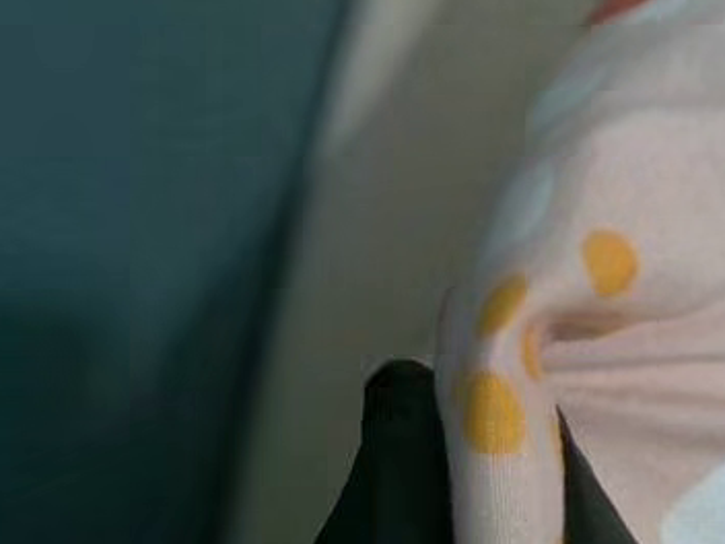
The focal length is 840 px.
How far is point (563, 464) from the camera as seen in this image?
0.073 metres

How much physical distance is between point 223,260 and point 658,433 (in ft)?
0.987

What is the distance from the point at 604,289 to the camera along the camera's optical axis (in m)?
0.087

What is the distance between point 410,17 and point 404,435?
43.0cm

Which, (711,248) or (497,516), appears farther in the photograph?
(711,248)

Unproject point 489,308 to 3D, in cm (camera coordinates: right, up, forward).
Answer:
(1.2, -0.3, 8.0)

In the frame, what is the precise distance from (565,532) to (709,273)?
0.153 feet

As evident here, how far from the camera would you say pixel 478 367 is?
0.246 feet

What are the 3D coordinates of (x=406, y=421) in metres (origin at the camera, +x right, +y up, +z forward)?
(0.004, -0.014, 0.077)

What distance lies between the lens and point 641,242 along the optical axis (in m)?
0.091

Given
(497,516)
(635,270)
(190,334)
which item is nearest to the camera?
(497,516)

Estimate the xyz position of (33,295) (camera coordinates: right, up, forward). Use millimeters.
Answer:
(-98, -7, 262)

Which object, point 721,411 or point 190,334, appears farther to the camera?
point 190,334

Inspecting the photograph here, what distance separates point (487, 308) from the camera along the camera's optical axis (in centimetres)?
8.0

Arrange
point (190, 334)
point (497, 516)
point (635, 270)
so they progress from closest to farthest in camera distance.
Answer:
point (497, 516), point (635, 270), point (190, 334)

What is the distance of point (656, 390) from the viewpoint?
112 mm

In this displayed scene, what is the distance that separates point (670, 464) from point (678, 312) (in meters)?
0.024

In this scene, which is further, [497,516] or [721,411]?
[721,411]

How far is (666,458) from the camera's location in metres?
0.113

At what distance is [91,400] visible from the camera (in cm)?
30.0

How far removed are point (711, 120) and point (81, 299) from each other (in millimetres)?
227

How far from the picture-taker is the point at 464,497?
2.71 inches
